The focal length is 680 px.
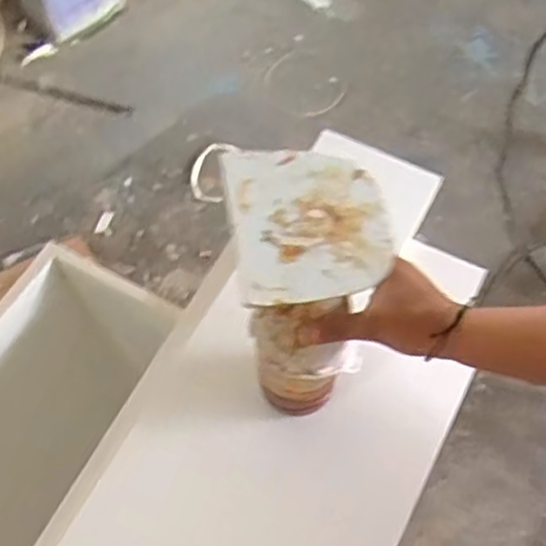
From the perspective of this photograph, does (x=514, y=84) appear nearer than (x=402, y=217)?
No

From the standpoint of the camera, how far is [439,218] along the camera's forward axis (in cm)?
166.1

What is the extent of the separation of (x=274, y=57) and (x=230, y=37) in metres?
0.129

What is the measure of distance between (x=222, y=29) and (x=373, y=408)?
1.423 m

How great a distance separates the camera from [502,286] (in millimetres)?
1634

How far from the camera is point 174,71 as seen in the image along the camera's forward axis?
1.873m

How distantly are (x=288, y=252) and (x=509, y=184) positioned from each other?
1276mm

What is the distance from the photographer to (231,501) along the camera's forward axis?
0.755 metres

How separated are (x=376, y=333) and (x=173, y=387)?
31.1 cm

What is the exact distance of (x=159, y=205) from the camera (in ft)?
5.660

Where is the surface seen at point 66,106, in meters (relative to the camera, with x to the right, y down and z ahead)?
(-0.526, -0.417, 1.862)

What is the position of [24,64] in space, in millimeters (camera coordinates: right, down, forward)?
(-659, -544, 1959)

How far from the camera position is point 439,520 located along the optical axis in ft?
4.111

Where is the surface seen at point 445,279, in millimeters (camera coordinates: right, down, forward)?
(235, 10, 923)

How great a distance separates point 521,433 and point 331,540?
0.733 metres

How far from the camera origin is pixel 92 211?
168.2 centimetres

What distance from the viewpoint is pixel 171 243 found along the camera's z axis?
5.186ft

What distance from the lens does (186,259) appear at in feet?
5.172

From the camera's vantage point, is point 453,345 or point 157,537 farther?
point 157,537

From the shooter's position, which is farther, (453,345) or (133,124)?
(133,124)

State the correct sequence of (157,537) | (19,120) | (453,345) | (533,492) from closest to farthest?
(453,345)
(157,537)
(533,492)
(19,120)

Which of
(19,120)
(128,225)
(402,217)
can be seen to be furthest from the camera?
(19,120)

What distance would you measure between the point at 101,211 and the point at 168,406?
0.995 metres
